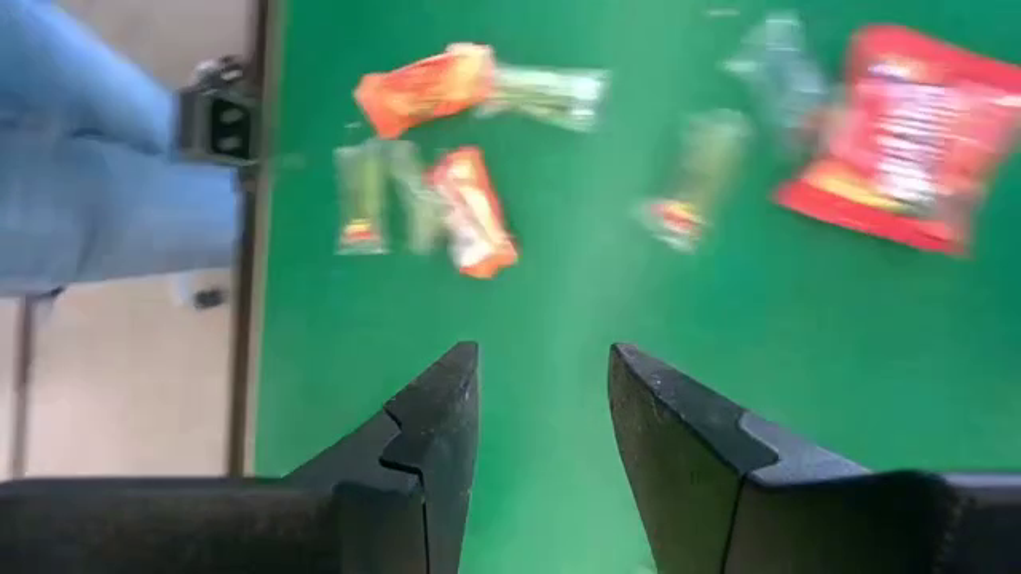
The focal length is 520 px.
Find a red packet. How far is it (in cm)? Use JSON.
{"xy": [894, 131], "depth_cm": 24.2}
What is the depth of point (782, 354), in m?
0.273
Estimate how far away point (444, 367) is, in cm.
9.1
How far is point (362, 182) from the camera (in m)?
0.343
